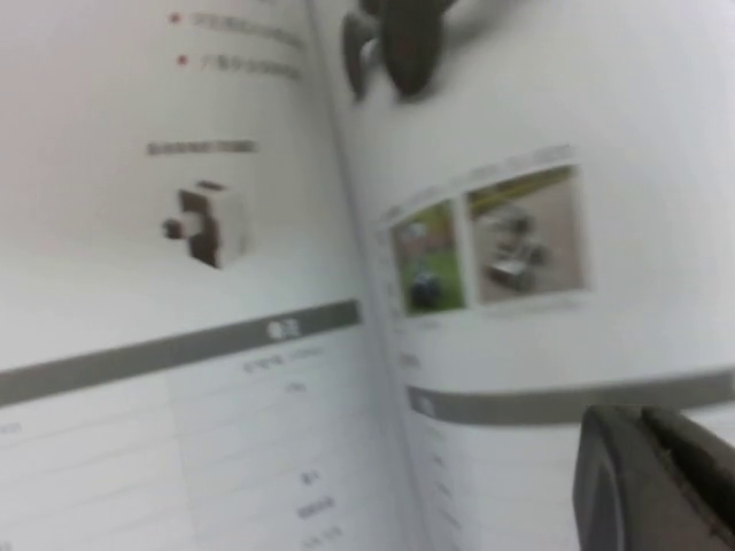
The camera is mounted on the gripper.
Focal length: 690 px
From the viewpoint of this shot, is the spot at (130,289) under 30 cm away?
yes

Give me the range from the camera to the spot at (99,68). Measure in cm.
Its depth is about 18.9 cm.

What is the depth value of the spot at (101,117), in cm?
It's 18.7 cm away.

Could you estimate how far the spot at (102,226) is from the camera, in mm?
Maybe 183 mm.

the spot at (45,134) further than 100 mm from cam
yes

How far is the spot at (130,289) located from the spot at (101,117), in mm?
About 47 mm apart.

